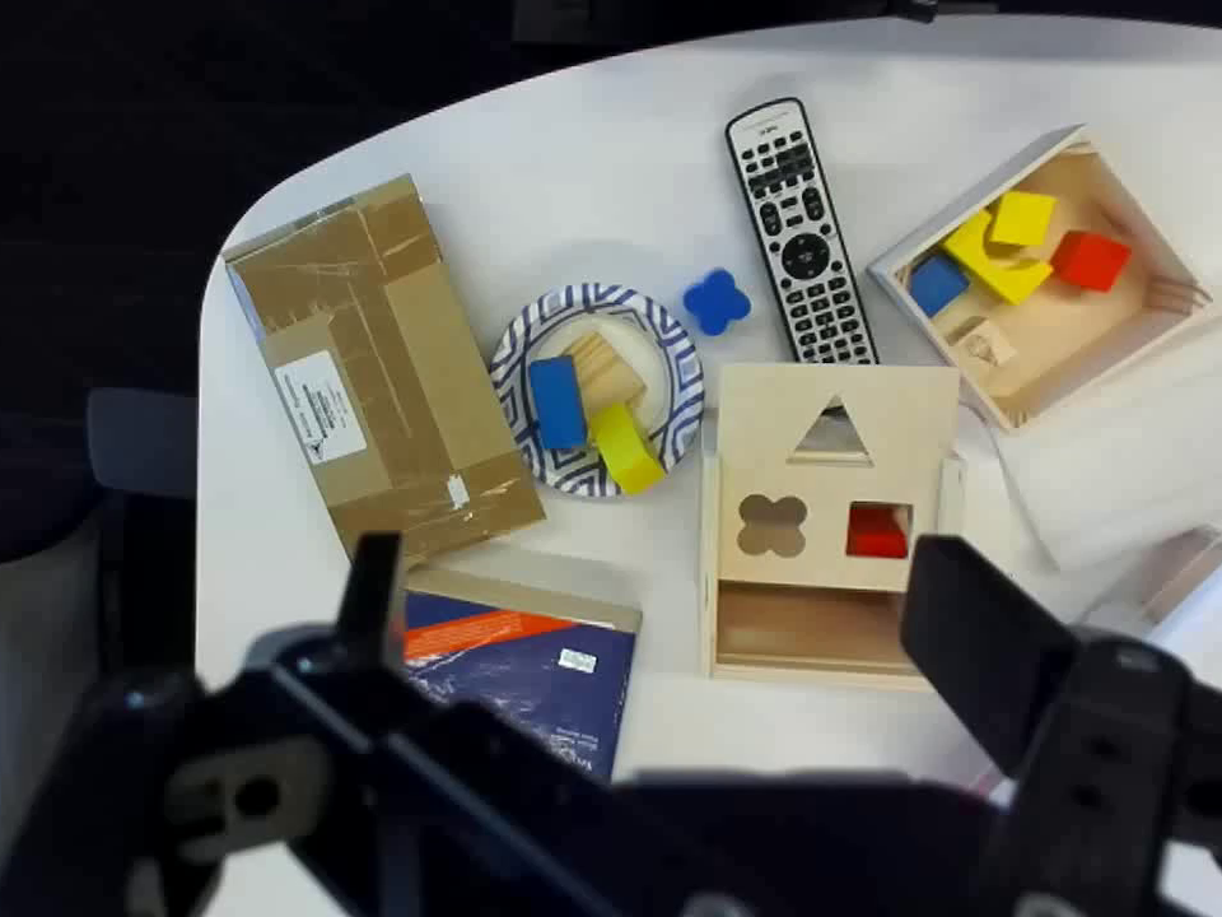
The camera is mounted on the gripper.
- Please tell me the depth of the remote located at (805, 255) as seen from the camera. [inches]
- 23.6 in
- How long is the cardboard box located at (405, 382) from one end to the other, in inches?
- 9.9 in
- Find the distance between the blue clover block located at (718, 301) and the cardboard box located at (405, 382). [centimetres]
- 21.4 cm
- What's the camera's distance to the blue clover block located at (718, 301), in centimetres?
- 60.7 cm
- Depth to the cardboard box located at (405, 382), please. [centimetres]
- 64.0 cm
